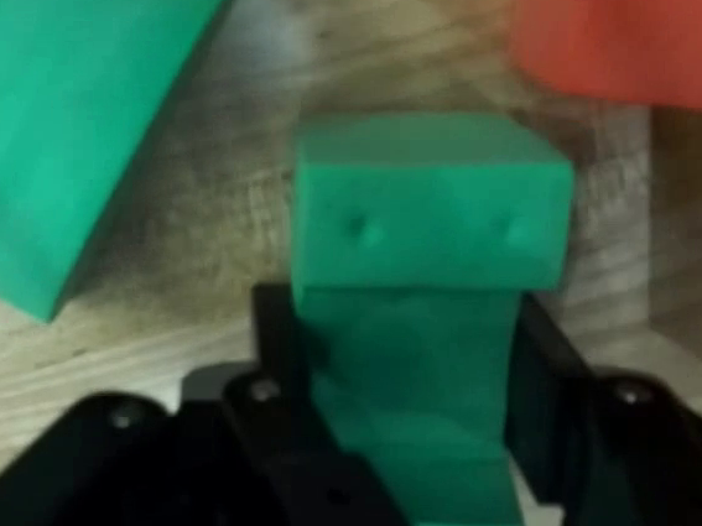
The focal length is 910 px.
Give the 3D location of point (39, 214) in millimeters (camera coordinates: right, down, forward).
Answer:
(-43, -7, 121)

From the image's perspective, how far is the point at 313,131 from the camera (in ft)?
0.495

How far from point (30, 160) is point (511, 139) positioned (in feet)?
0.238

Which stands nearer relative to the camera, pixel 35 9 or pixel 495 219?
pixel 35 9

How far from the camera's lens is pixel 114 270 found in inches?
6.73

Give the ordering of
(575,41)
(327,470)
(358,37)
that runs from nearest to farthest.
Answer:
(327,470), (575,41), (358,37)

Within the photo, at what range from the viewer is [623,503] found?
108 mm

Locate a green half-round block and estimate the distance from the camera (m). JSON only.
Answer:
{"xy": [58, 64], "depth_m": 0.115}

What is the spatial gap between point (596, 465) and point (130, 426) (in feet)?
0.202

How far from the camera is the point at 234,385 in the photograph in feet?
0.410

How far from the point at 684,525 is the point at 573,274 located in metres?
0.078

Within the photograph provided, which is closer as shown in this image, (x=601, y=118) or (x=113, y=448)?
(x=113, y=448)

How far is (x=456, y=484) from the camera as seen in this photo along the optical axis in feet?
0.483

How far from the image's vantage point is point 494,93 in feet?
0.528

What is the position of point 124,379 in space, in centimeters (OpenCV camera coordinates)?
(-4.5, 2.3, 17.8)

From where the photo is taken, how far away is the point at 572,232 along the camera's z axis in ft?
0.555

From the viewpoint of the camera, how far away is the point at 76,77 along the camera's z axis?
116 mm

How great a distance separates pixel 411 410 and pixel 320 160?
45 millimetres
